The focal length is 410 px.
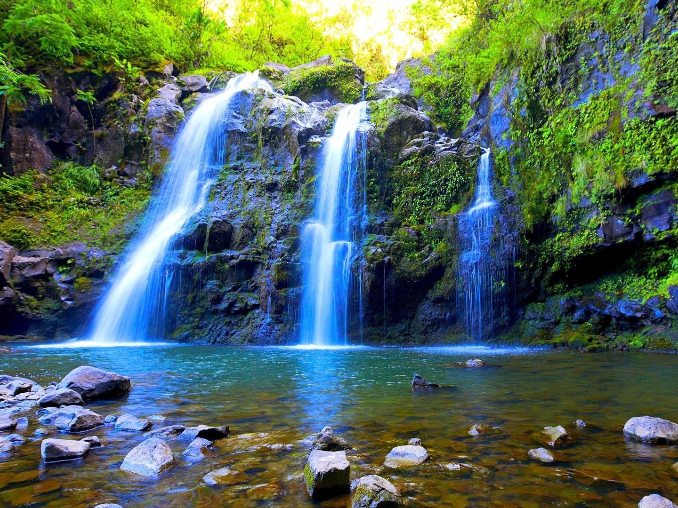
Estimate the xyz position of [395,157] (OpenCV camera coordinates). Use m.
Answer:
(2.39, -3.99, 16.83)

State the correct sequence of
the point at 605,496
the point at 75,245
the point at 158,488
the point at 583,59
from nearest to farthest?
the point at 605,496
the point at 158,488
the point at 583,59
the point at 75,245

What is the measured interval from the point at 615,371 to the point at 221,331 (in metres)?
12.2

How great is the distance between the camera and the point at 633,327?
1103 centimetres

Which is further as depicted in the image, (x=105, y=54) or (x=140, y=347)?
(x=105, y=54)

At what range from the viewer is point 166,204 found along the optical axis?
757 inches

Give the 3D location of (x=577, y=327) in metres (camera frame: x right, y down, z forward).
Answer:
(7.46, 2.28, 12.22)

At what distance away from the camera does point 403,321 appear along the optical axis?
1419cm

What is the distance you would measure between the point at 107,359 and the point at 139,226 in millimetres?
9622

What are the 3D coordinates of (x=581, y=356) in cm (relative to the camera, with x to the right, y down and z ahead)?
(594, 250, 957)

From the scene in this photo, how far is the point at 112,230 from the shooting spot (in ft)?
59.9

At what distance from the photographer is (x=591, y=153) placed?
12.5 meters

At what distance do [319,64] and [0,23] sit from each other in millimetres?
15816

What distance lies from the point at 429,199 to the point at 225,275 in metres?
8.10

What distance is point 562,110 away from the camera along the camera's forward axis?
14044 millimetres

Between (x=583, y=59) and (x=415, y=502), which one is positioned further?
(x=583, y=59)

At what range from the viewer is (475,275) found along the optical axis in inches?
535

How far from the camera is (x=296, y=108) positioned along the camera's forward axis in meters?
19.8

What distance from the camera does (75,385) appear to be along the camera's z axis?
18.2ft

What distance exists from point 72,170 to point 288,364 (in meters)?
17.1

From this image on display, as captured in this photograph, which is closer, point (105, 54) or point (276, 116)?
point (276, 116)

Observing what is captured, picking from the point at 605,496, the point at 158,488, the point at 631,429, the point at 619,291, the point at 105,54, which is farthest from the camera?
the point at 105,54

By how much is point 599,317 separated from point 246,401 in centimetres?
1122
